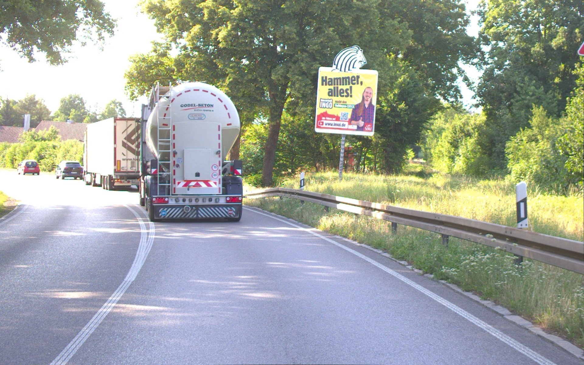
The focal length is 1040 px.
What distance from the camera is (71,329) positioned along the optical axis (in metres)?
9.70

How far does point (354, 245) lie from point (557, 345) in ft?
37.1

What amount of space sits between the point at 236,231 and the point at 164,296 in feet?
38.7

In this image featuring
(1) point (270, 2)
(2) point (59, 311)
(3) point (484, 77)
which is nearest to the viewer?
(2) point (59, 311)

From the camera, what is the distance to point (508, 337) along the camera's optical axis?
942cm

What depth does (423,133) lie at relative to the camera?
64.8 meters

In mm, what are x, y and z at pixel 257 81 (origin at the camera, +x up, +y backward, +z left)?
(4286, -46156, 1453)

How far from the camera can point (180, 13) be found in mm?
47616

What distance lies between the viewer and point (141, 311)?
11047mm

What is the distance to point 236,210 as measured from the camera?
2771 centimetres

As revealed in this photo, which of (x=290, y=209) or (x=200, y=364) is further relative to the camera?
(x=290, y=209)

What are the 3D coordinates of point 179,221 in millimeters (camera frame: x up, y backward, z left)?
(-1137, -28097, 2967)

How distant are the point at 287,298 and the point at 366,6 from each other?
3489cm

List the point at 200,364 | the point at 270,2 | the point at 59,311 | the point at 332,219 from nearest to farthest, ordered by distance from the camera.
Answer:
the point at 200,364 < the point at 59,311 < the point at 332,219 < the point at 270,2

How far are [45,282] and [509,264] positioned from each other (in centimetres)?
596

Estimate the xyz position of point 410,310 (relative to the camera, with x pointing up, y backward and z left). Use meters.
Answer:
(-1.41, -11.22, -1.30)

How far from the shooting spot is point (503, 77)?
230 ft

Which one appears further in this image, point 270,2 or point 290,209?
point 270,2

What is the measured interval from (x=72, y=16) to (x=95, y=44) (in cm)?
457

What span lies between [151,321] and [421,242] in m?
7.48

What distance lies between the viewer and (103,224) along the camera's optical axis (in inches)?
1046

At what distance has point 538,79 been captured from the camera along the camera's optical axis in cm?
6615

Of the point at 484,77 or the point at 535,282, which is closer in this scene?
the point at 535,282
